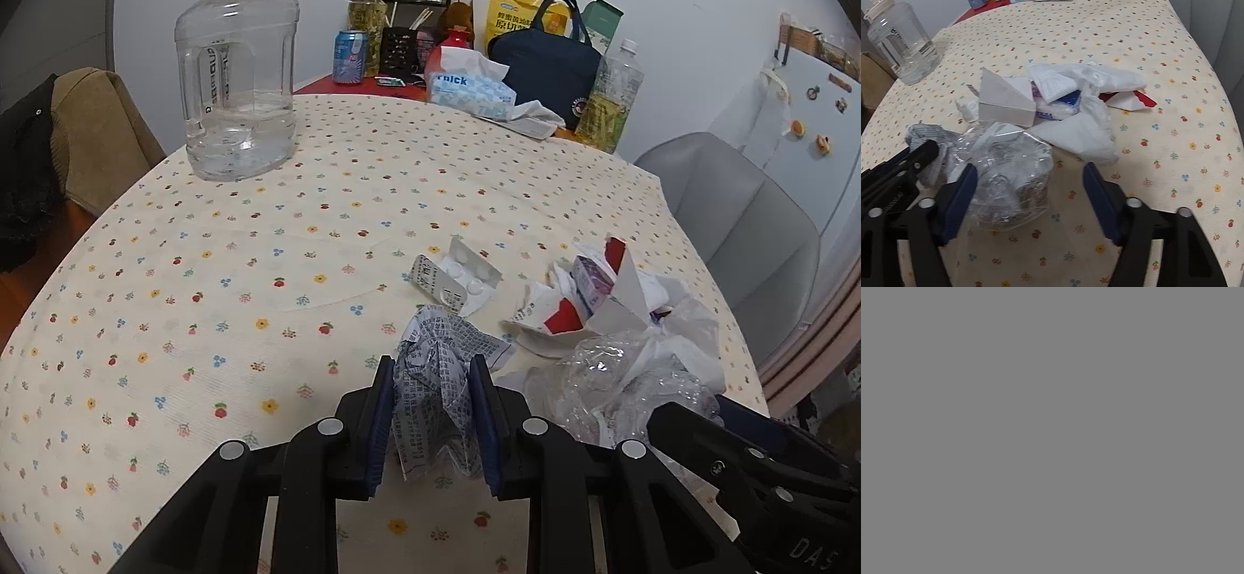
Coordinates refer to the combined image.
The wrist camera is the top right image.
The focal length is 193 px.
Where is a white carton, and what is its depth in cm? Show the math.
Location: (1004, 101)
Opposite edges: (978, 93), (1034, 103)
Span in pixels = √((1034 - 978)² + (103 - 93)²) = 57 px
Physical span ≈ 4.7 cm
Distance = focal length × physical span / span in pixels = 193 × 4.7 / 57 = 15.9 cm
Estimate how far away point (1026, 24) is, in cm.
37.9
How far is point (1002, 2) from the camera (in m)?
0.586
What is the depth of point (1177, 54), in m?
0.205
